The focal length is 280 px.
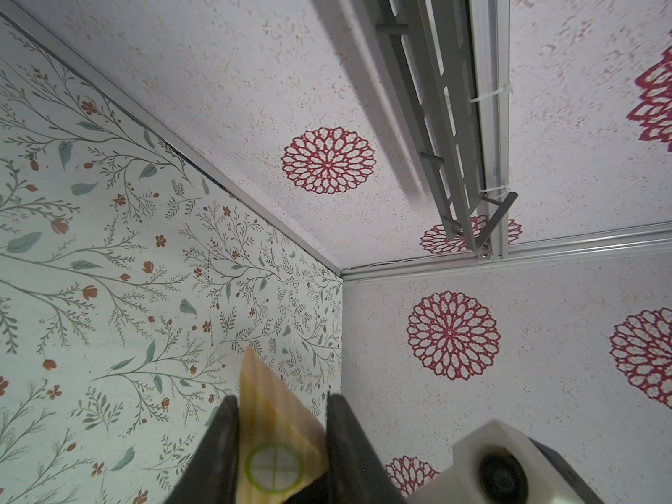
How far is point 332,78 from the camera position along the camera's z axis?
38.2 centimetres

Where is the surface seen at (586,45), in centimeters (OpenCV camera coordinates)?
(26.2, -20.5, 35.3)

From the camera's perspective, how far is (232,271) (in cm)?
48.5

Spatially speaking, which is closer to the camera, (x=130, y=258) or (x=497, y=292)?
(x=130, y=258)

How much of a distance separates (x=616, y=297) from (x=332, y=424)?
84.0cm

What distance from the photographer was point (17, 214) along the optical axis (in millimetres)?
230

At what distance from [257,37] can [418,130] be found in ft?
0.711

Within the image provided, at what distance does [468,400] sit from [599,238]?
1.416 ft

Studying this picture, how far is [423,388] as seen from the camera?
2.564 ft

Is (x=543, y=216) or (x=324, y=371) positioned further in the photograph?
(x=324, y=371)

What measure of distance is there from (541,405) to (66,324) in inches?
33.69

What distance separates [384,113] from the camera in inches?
17.05

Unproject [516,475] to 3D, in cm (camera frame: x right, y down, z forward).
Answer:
(7.1, 8.5, 13.0)

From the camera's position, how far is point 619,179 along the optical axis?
0.552 meters

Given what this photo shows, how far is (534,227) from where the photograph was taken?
689mm

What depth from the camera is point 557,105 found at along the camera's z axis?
0.418m

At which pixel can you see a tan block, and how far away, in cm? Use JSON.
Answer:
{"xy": [278, 418], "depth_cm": 8.2}

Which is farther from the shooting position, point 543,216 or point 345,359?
point 345,359
